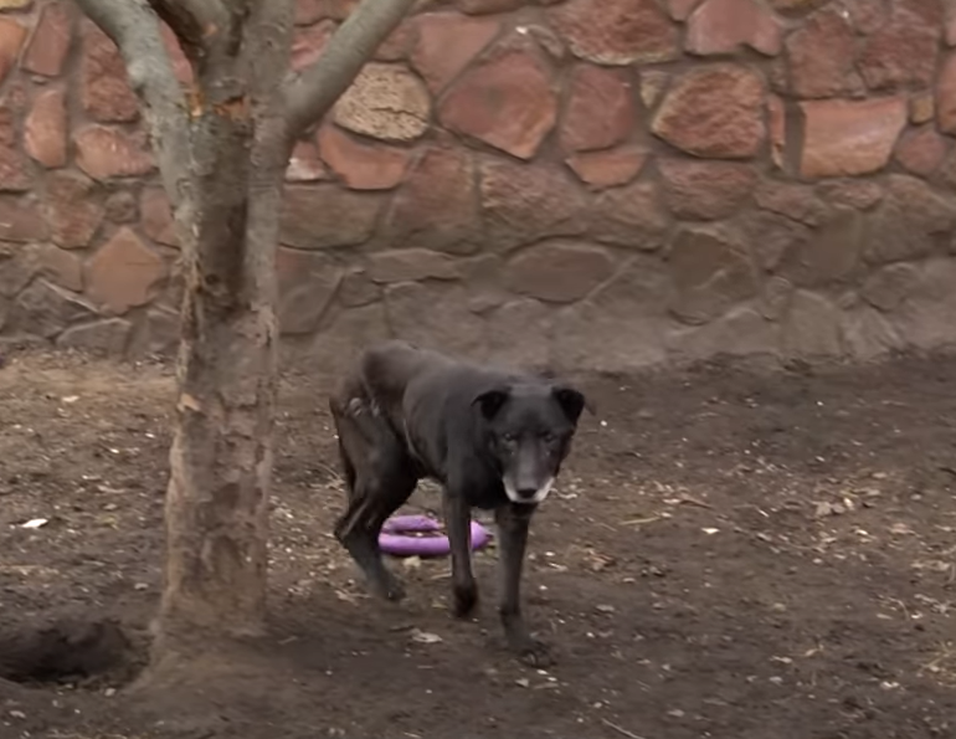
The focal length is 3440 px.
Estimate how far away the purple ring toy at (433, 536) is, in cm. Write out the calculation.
Edges: (378, 536), (492, 536)
Physical span ≈ 36.3 cm
Span in pixels = 492 - 378 = 114 px
Depth = focal length · physical span / span in pixels = 3440 · 36.3 / 114 = 1095.4 cm
